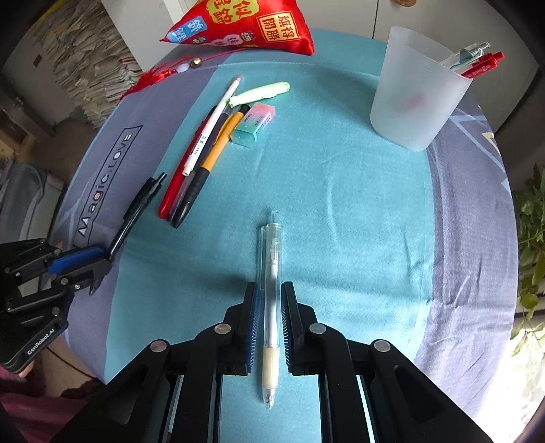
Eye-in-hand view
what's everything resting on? it's all on a table covered with a teal cloth that has greyish purple sides.
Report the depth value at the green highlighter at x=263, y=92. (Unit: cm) 17.9 cm
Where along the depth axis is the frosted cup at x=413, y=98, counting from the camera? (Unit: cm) 10.9 cm
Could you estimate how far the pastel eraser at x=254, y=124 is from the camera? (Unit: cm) 16.7 cm
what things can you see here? pens, markers, an eraser, a cup, a red packet, robot grippers
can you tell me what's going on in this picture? a robot gripper is reaching over a clear pen on a cloth-covered table, with more pens, a cup and a red packet further back and another robot arm at the left.
